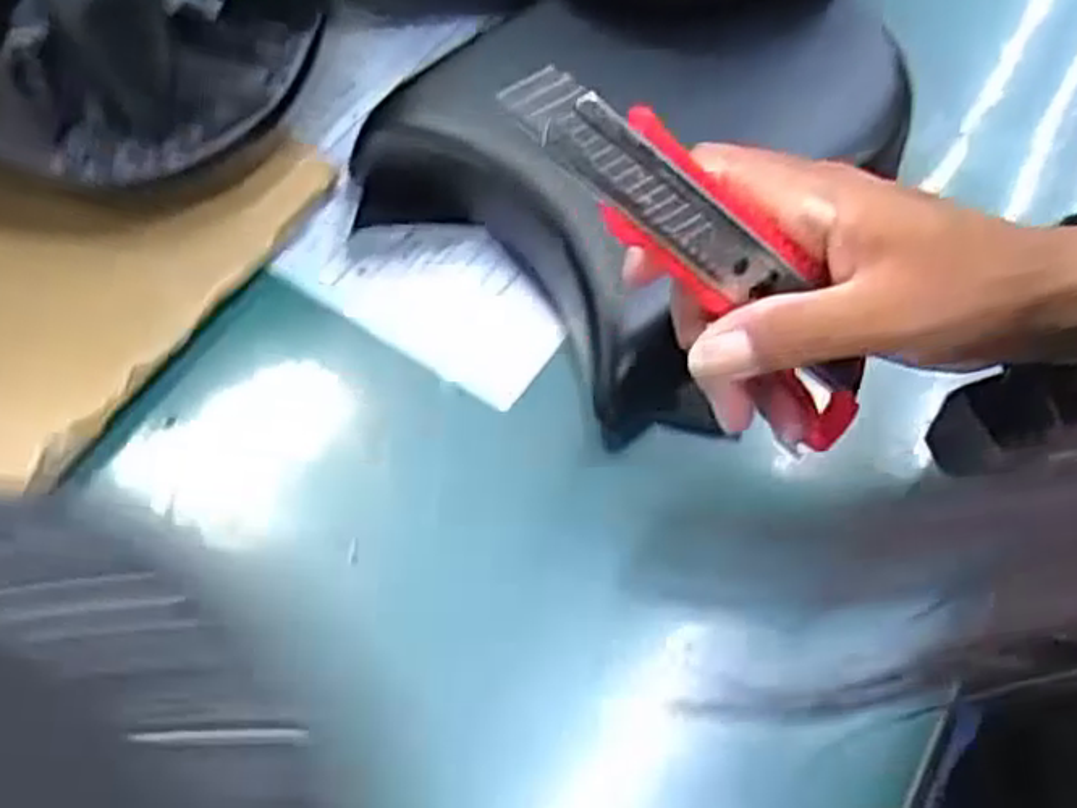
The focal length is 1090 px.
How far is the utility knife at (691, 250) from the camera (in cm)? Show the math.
Edges: (541, 68), (858, 412)
Real size across the view ≈ 13.5 cm
Apparent size = √((858 - 541)² + (412 - 68)²) = 468 px
Distance from the camera = focal length × real size / apparent size = 1090 × 13.5 / 468 = 31.4 cm
